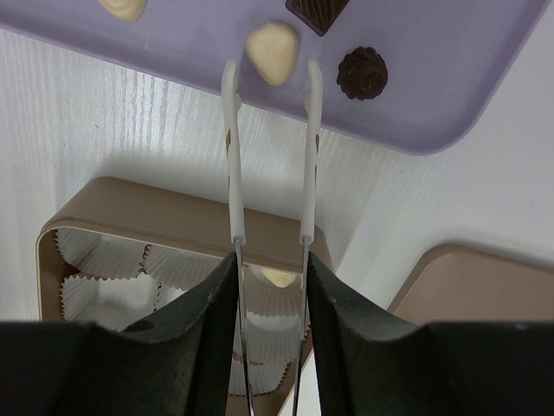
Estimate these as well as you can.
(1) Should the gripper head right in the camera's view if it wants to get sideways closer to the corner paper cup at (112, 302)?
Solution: no
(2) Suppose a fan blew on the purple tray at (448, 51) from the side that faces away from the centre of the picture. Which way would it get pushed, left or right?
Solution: left
